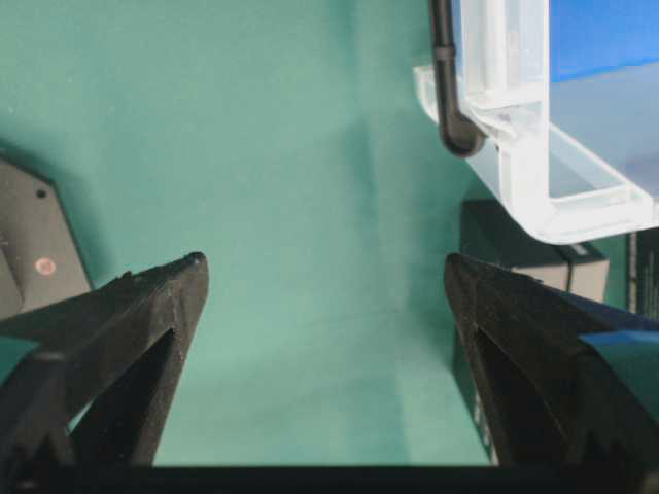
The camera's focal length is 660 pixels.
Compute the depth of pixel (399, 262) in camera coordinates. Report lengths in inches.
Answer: 17.2 inches
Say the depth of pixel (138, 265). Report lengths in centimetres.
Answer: 41.1 centimetres
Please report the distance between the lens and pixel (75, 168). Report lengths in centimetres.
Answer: 37.8 centimetres
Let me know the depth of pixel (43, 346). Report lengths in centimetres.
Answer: 10.0 centimetres
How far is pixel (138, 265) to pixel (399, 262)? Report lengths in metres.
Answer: 0.168 metres
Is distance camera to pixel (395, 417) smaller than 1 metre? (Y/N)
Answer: Y
